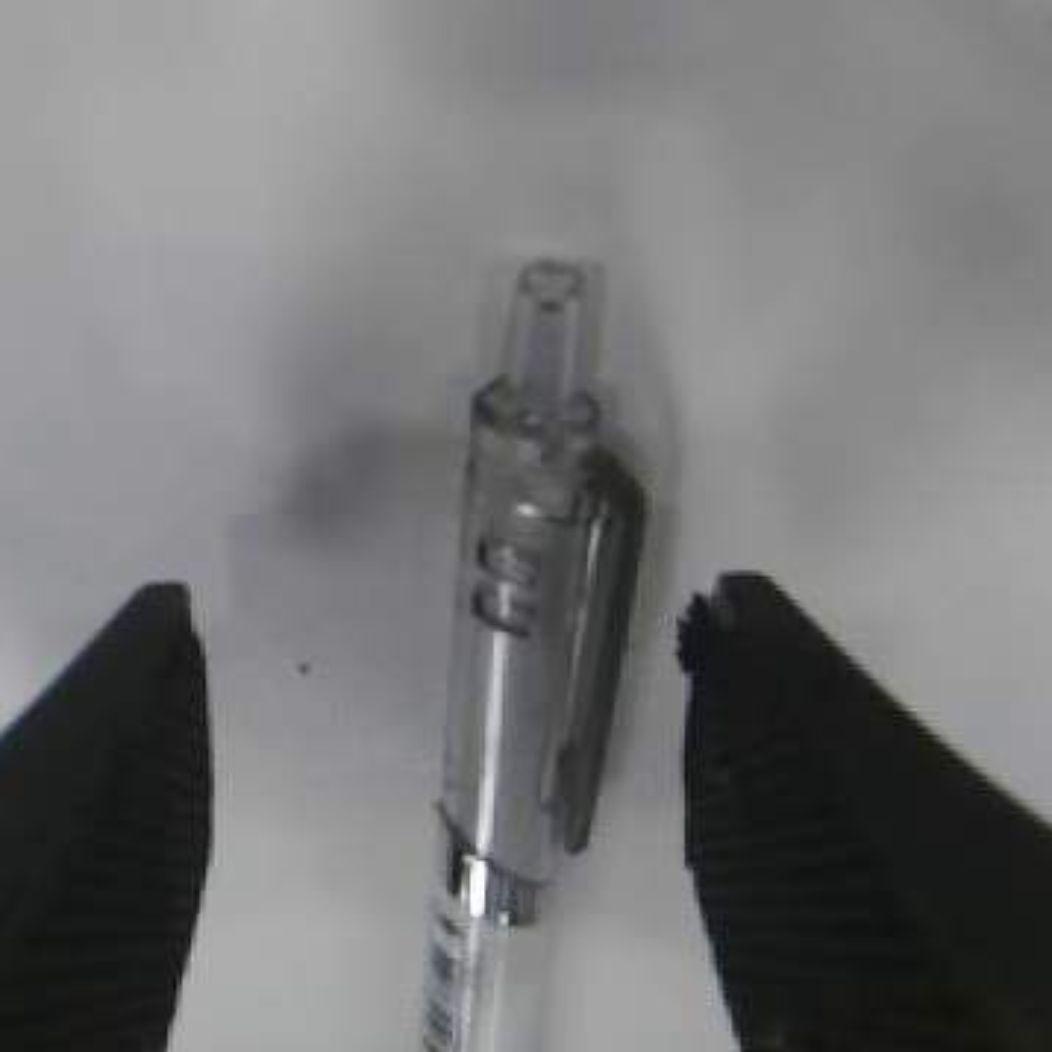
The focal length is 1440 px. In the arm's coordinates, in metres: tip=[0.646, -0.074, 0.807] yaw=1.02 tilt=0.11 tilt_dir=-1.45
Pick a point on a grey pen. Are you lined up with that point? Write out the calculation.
Grey pen: at (553, 506)
Spot straight below the gripper: (442, 580)
Gap right in the picture ≈ 0.010 m
Gap up in the picture ≈ 0.009 m
Picture right, in the arm's axes = (cos(yaw), sin(yaw)) = (cos(1.02), sin(1.02)) = (0.523, 0.852)
Picture up, in the arm's axes = (-sin(yaw), cos(yaw)) = (-0.852, 0.523)
Move = gap right × picture right + gap up × picture up = 0.010 × (0.523, 0.852) + 0.009 × (-0.852, 0.523) = (-0.002, 0.013) m
Target = tip + move = (0.646, -0.074) + (-0.002, 0.013) = (0.644, -0.061) m
Distance to move = √((-0.002)² + 0.013²) = 0.013 m
Lined up (within 0.02 m)? 0.013 < 0.02, so yes
